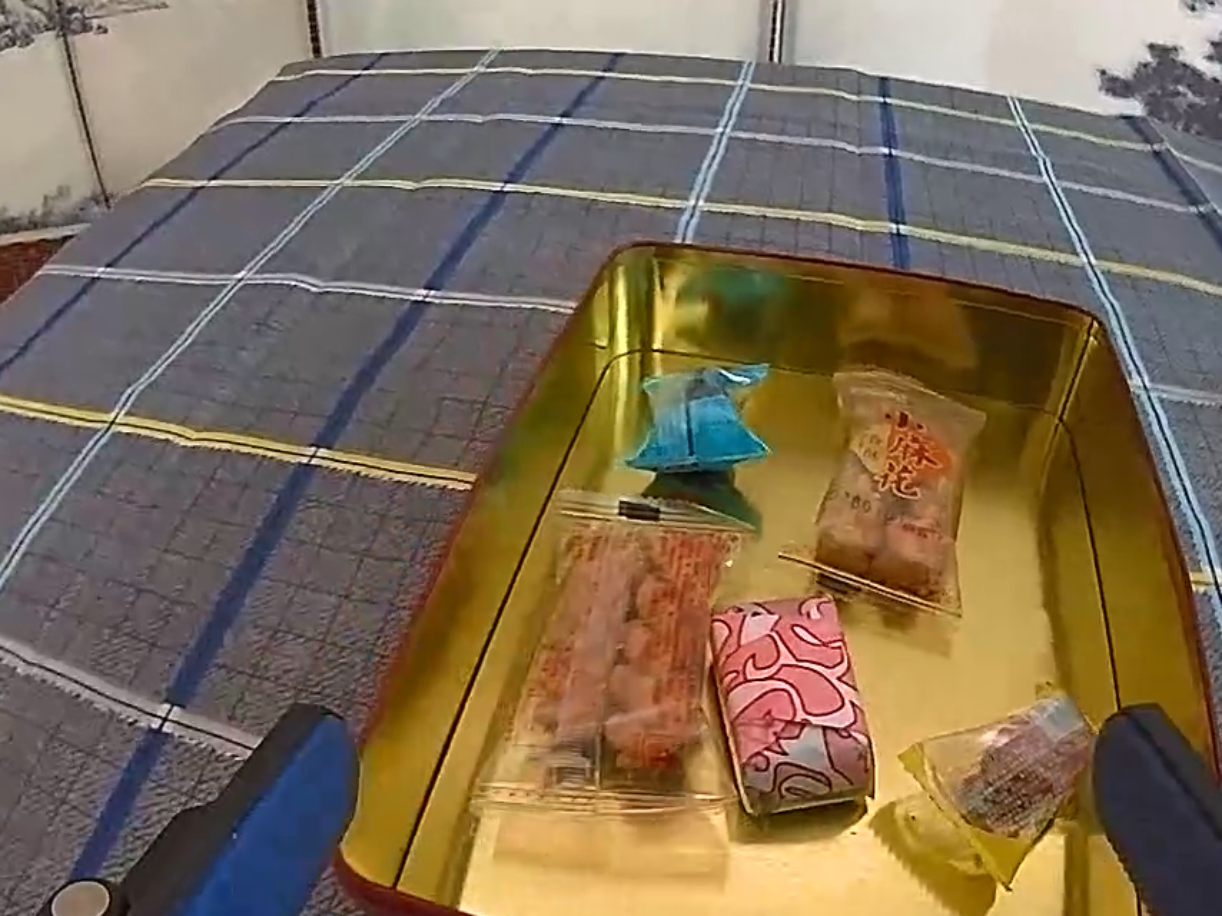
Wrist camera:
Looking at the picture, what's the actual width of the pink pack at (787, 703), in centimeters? roughly 3.3 cm
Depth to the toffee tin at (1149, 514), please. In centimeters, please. 22.6 cm or so.
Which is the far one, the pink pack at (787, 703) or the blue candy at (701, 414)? The blue candy is further away.
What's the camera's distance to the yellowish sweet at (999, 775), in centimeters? I'd say 19.1 cm.
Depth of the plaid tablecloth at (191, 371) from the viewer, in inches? It's 12.5 in away.
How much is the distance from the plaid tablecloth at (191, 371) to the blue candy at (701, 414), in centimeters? 22.1 cm or so.
